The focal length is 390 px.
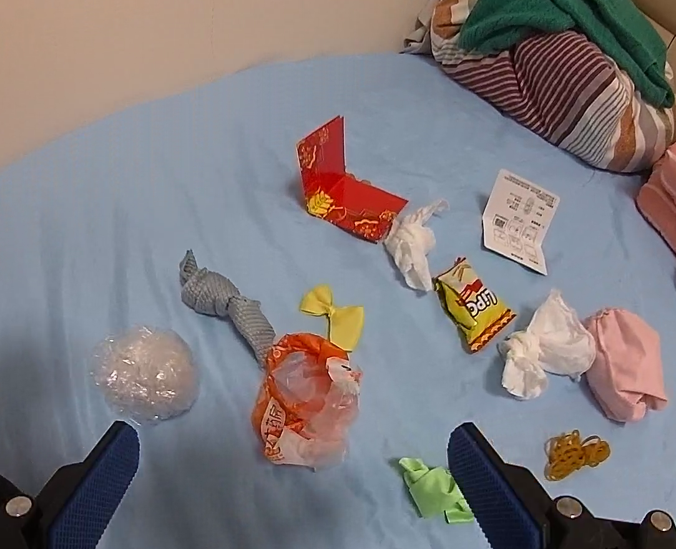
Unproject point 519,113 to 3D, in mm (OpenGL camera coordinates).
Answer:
(354, 317, -640)

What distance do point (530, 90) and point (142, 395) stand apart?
2.543 ft

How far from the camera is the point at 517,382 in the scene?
0.964ft

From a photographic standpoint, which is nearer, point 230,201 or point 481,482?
point 481,482

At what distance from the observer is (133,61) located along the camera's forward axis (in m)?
0.528

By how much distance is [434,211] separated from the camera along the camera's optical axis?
1.454 feet

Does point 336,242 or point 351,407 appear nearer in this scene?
point 351,407

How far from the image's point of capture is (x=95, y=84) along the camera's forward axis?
20.16 inches

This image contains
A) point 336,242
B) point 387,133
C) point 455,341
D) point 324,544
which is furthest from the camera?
point 387,133

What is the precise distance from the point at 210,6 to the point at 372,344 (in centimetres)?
63.0

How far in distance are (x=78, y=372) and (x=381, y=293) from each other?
0.288 m

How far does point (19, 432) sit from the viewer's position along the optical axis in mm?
229

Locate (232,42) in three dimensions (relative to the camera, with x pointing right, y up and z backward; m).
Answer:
(-0.182, 0.447, -0.614)

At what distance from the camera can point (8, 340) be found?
27.9 cm

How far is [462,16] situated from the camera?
648mm

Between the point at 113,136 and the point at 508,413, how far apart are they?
25.19 inches

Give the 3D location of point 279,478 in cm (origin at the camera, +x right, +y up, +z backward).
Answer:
(-4.0, -14.8, -24.9)

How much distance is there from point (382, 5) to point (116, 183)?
69.3 cm

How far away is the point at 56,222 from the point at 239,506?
396 mm

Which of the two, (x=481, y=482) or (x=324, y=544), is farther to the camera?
(x=324, y=544)

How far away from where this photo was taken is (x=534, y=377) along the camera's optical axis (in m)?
0.290

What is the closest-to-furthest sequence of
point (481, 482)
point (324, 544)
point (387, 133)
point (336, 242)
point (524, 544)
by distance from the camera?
point (524, 544) < point (481, 482) < point (324, 544) < point (336, 242) < point (387, 133)

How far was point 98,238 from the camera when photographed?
1.214ft
